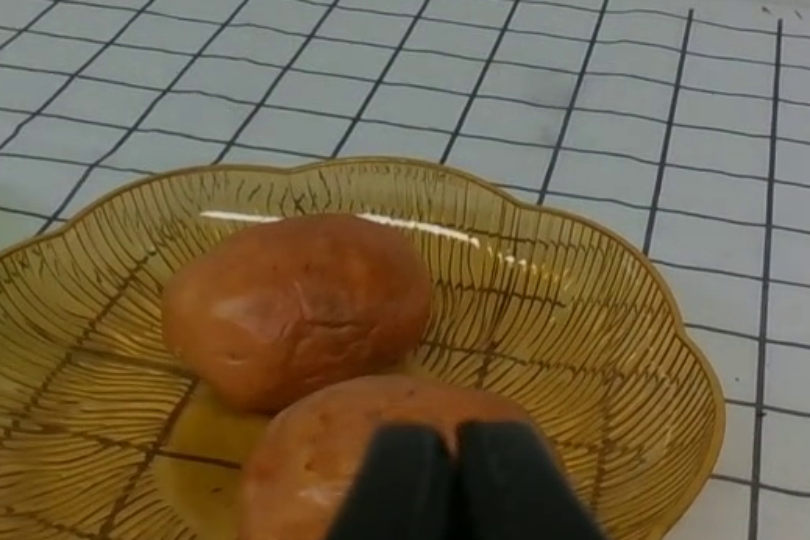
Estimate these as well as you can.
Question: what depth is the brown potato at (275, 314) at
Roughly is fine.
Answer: About 459 millimeters.

